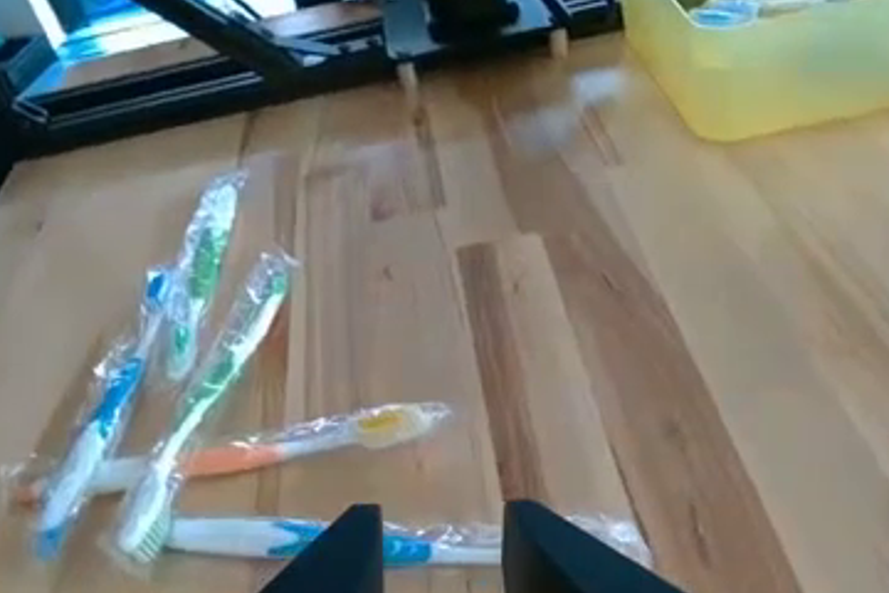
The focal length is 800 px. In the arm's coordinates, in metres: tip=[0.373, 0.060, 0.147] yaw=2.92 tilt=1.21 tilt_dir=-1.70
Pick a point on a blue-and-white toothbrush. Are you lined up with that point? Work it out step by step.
Blue-and-white toothbrush: at (102, 431)
Spot straight below the gripper: below the picture
Error right in the picture ≈ -0.172 m
Error up in the picture ≈ 0.186 m
Picture right, in the arm's axes = (cos(yaw), sin(yaw)) = (cos(2.92), sin(2.92)) = (-0.976, 0.220)
Picture up, in the arm's axes = (-sin(yaw), cos(yaw)) = (-0.220, -0.976)
Move = error right · picture right + error up · picture up = -0.172 · (-0.976, 0.220) + 0.186 · (-0.220, -0.976) = (0.127, -0.219) m
Target = tip + move = (0.373, 0.060) + (0.127, -0.219) = (0.500, -0.159) m
Length of the move = √(0.127² + (-0.219)²) = 0.253 m
Lined up (within 0.02 m)? 0.253 ≥ 0.02, so no
